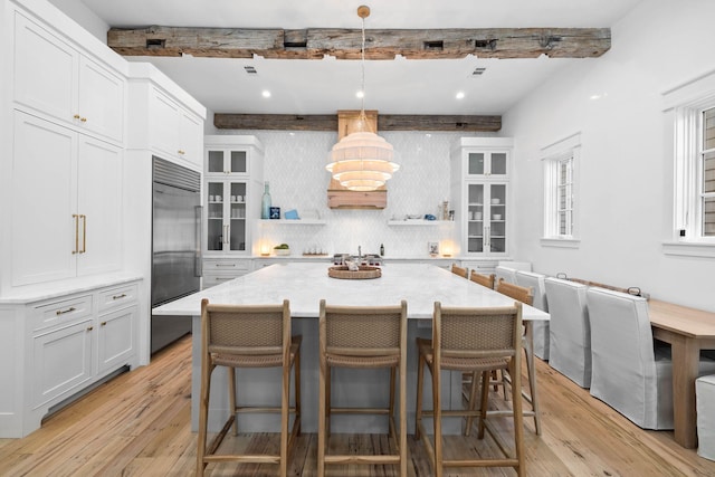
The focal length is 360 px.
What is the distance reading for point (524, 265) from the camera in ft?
16.6

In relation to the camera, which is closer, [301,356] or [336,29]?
[301,356]

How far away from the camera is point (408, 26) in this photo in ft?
11.7

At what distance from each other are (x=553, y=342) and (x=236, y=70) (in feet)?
15.1

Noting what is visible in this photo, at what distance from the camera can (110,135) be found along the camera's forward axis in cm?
317

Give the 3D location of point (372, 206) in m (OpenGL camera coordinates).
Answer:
(0.24, 0.52, -5.83)

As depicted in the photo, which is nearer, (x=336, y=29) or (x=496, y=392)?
(x=496, y=392)

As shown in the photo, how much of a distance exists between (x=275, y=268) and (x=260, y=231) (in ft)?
8.35

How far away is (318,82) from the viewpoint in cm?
475

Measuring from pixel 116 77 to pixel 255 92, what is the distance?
2.10 metres

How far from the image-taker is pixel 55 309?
2416 mm

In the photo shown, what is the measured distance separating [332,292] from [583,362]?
2.22m

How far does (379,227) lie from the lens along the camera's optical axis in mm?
6297

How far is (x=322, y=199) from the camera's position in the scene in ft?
20.6

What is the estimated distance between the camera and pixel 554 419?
250 cm

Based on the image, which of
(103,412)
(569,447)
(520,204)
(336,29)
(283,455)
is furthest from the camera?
(520,204)

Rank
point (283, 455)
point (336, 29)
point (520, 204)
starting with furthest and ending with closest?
point (520, 204)
point (336, 29)
point (283, 455)

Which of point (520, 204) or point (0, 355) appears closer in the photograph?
point (0, 355)

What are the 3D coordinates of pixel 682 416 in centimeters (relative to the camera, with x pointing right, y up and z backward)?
(196, -107, -220)

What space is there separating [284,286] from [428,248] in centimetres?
411

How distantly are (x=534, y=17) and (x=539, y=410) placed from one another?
11.3 ft

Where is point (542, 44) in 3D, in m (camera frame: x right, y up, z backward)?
(1.83, 1.92, -3.60)

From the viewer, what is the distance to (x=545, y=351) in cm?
367
